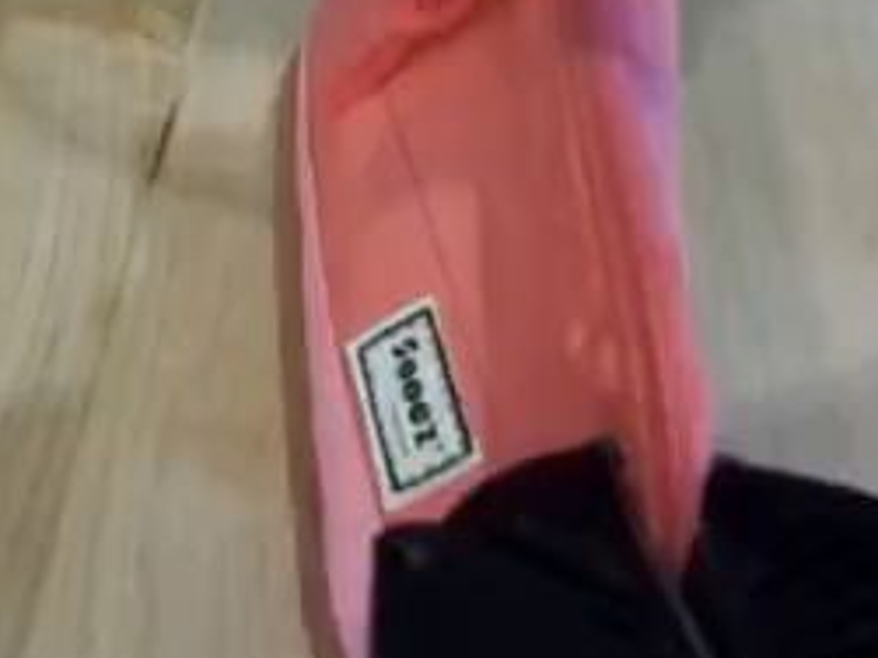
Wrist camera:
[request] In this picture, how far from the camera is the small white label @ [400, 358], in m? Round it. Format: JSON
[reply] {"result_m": 0.24}
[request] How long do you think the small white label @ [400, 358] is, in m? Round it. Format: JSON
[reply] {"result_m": 0.03}
